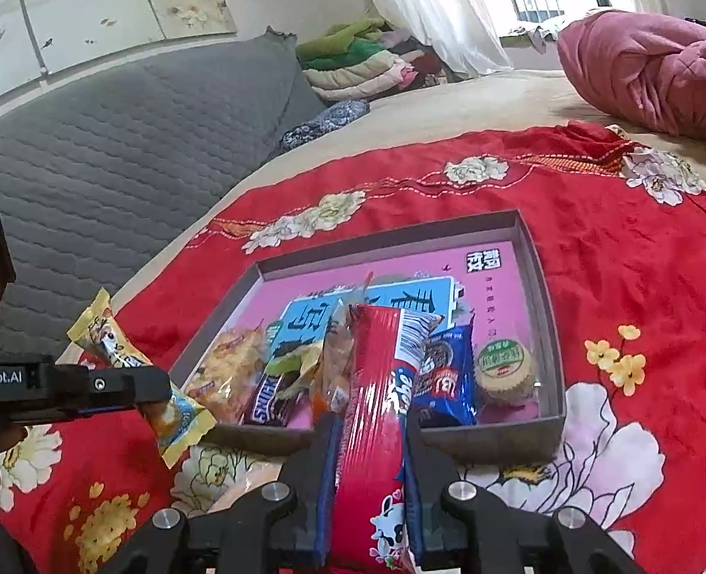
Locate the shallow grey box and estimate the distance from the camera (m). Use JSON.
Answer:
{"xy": [547, 328], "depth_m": 0.193}

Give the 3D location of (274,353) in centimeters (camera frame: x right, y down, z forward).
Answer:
(-6.9, 5.6, 30.3)

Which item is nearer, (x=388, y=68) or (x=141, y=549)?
(x=141, y=549)

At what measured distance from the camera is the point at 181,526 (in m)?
0.06

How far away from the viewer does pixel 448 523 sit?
64mm

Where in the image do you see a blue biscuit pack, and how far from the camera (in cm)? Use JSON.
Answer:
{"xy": [445, 382], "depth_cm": 17.3}

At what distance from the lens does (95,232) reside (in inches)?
26.07

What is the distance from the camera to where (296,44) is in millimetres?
1661

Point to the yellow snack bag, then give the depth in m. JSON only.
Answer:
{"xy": [177, 421], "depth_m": 0.162}

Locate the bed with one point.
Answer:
(491, 100)

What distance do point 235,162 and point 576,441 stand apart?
1200mm

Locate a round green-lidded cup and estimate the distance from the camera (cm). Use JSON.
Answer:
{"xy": [503, 374], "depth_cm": 17.4}

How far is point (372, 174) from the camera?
23.77 inches

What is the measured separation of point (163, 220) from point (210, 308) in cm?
57.1

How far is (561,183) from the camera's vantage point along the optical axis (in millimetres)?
361

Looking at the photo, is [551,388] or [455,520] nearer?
[455,520]

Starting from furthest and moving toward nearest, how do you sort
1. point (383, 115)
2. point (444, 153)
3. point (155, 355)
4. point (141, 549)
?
point (383, 115) > point (444, 153) > point (155, 355) > point (141, 549)

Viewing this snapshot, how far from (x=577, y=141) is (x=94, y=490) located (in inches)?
27.24

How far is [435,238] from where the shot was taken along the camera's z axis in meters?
0.34

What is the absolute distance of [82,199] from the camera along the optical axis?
0.64 meters

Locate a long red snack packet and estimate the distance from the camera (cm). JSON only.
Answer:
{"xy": [374, 435], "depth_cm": 9.4}

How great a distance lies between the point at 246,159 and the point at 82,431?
105.5 centimetres

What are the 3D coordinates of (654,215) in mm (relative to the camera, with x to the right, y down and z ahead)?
(306, -85, 269)
